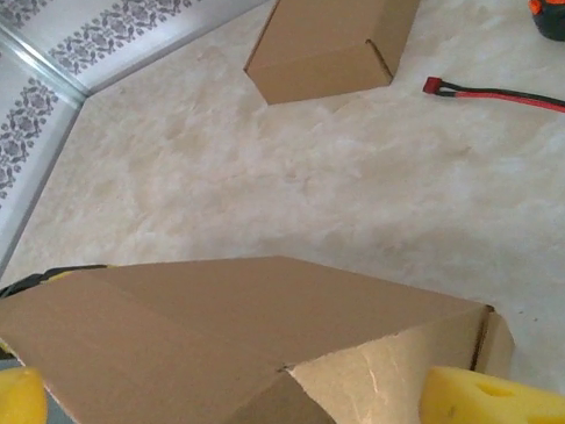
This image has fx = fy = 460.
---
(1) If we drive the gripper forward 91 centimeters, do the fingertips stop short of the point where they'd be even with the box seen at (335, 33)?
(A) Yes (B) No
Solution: B
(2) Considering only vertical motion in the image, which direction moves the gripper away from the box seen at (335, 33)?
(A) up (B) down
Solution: B
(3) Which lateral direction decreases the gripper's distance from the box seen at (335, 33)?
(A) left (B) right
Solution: B
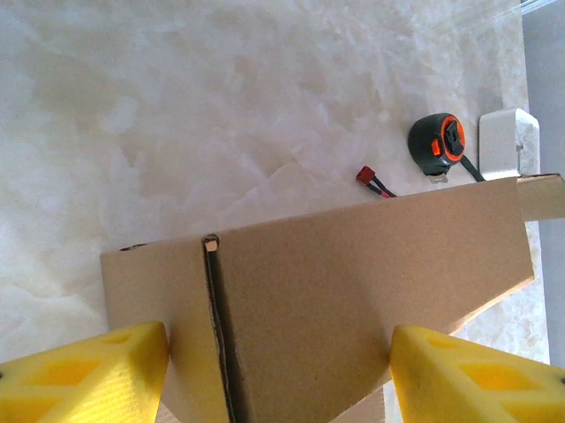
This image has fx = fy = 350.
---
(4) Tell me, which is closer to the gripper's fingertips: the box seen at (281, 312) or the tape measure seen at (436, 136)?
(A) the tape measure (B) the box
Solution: B
